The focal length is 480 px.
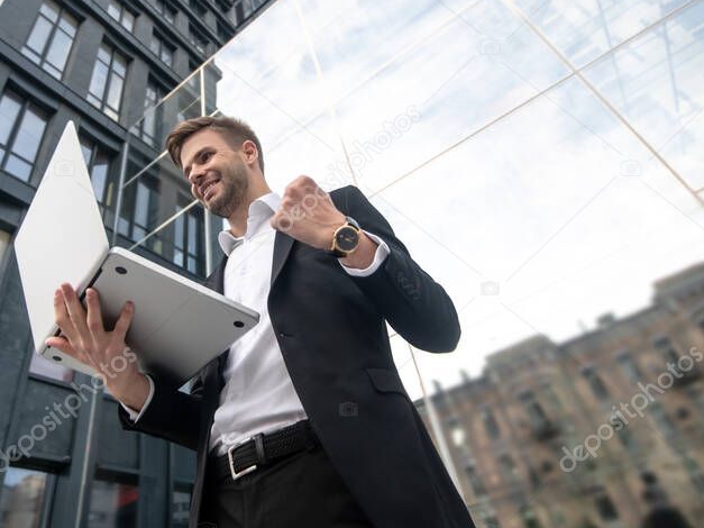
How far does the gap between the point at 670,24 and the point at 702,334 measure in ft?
8.83

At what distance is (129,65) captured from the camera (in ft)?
36.4

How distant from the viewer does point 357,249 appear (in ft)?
3.79

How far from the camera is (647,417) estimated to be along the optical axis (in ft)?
11.4

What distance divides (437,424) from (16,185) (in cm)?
712

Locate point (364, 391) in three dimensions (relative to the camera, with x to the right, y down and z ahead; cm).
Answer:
(2, 28, 111)

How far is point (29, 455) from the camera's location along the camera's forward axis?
5.69m

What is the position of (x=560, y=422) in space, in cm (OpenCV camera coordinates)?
(144, 112, 376)

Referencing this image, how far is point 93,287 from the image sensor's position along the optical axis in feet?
3.54

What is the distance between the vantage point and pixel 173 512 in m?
7.27

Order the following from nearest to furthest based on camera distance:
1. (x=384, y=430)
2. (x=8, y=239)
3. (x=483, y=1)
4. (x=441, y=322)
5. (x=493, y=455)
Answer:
(x=384, y=430), (x=441, y=322), (x=493, y=455), (x=483, y=1), (x=8, y=239)

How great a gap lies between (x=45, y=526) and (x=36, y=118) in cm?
673

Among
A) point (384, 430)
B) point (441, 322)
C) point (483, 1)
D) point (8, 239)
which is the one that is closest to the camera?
point (384, 430)

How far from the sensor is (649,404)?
342 cm

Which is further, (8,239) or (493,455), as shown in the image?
(8,239)

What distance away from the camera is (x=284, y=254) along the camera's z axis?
1.37 m

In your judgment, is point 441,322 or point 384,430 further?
point 441,322

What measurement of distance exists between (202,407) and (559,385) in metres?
3.10

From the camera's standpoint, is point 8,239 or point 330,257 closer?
point 330,257

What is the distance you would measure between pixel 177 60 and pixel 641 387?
13720mm

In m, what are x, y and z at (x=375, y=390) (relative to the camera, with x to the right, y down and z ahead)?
(0.04, 0.28, 1.13)

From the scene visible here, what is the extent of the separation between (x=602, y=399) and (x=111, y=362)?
2.61 m

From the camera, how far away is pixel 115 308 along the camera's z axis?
1.15m
